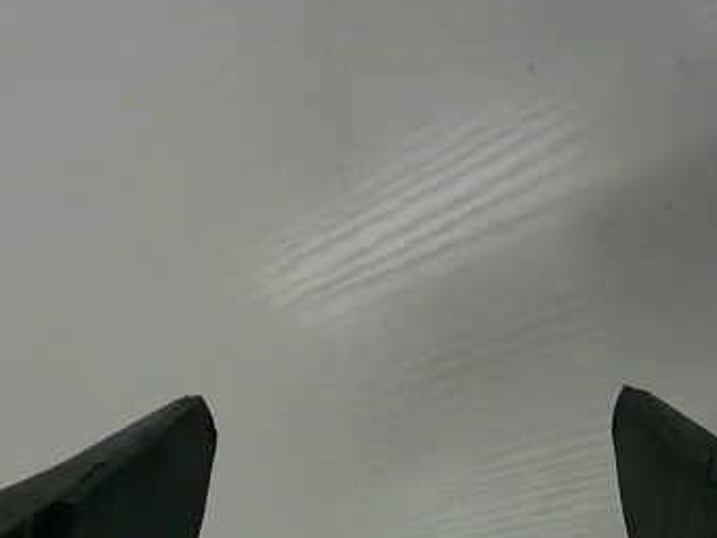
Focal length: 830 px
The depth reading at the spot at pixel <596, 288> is 24 cm.
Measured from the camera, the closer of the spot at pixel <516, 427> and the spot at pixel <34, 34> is the spot at pixel <516, 427>.
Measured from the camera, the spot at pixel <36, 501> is 10 cm away.
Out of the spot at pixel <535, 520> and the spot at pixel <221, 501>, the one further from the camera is the spot at pixel <221, 501>.
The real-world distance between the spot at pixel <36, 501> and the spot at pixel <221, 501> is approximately 24 cm.
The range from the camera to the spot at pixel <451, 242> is 25 cm.
